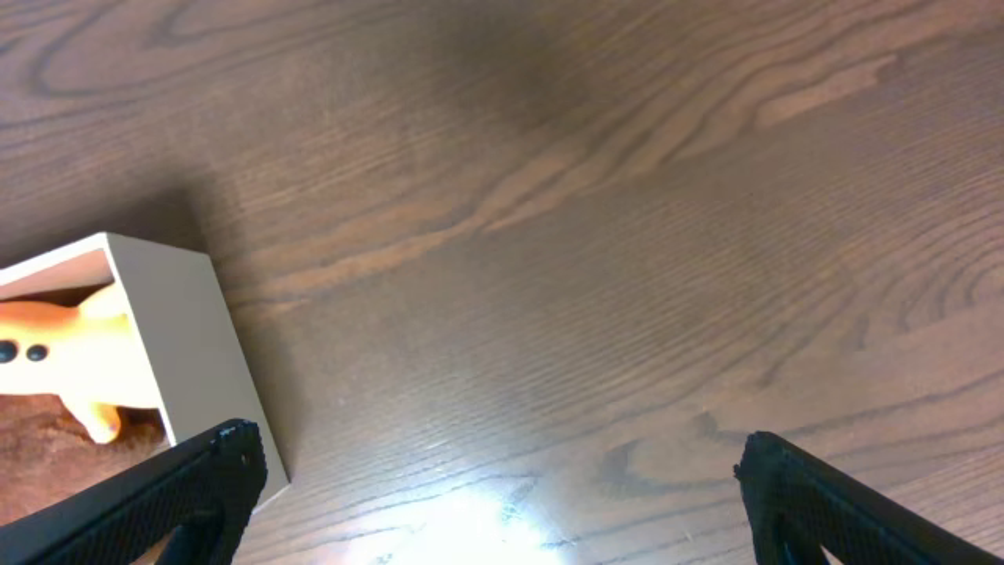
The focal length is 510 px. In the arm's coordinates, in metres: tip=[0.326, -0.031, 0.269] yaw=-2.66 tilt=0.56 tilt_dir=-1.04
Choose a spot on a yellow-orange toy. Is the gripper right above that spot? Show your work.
Yellow-orange toy: at (71, 352)
Going straight down, the gripper lands at: (510, 376)
Gap right in the picture ≈ -0.269 m
Gap up in the picture ≈ 0.015 m
Picture right, in the arm's axes = (cos(yaw), sin(yaw)) = (cos(-2.66), sin(-2.66)) = (-0.886, -0.463)
Picture up, in the arm's axes = (-sin(yaw), cos(yaw)) = (0.463, -0.886)
Move = gap right * picture right + gap up * picture up = -0.269 * (-0.886, -0.463) + 0.015 * (0.463, -0.886) = (0.245, 0.111) m
Goal = tip + move = (0.326, -0.031) + (0.245, 0.111) = (0.571, 0.080) m
Distance to move = sqrt(0.245^2 + 0.111^2) = 0.269 m
Lined up (within 0.02 m)? 0.269 >= 0.02, so no
